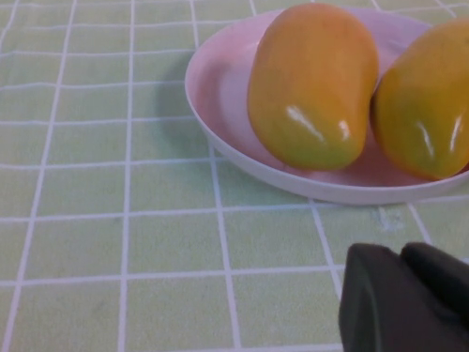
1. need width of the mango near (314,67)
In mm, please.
~62 millimetres
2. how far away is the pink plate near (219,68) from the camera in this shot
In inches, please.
~14.8 inches
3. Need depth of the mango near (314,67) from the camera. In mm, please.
~281 millimetres
